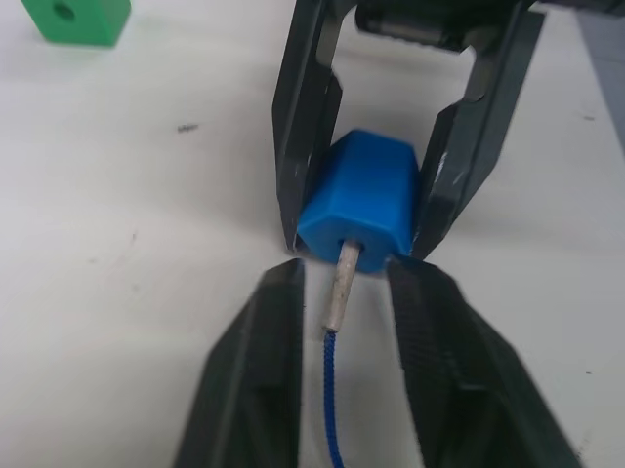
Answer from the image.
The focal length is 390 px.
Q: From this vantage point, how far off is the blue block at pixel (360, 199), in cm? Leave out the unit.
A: 9.7
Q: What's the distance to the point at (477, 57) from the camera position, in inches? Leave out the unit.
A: 4.0
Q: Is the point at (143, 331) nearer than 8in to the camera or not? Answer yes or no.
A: Yes
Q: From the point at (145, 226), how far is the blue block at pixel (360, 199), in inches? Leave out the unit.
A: 2.7
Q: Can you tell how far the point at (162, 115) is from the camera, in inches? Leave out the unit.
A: 5.6
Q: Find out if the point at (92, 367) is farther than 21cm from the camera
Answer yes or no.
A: No
